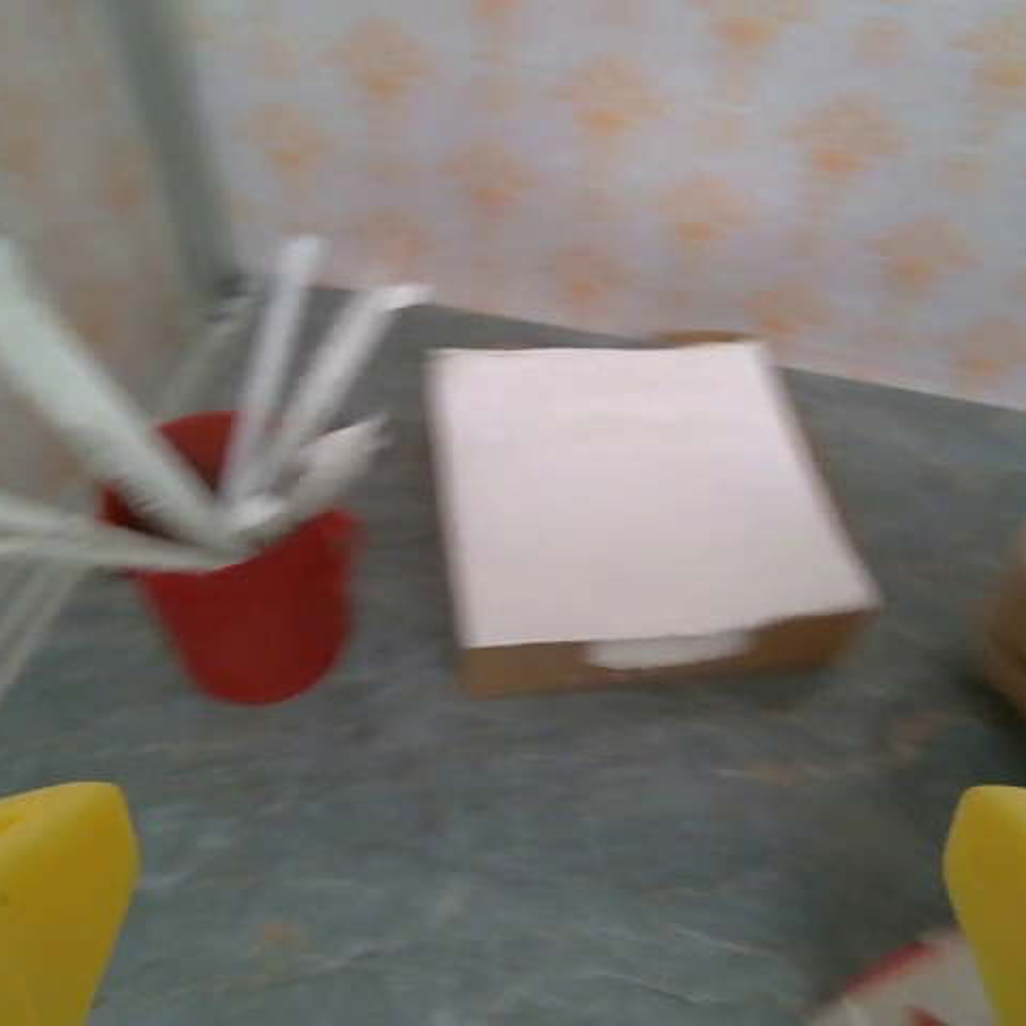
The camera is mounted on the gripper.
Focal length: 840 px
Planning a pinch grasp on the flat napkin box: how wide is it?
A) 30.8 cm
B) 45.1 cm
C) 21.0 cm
C)
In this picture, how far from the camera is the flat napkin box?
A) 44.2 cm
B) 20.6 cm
A)
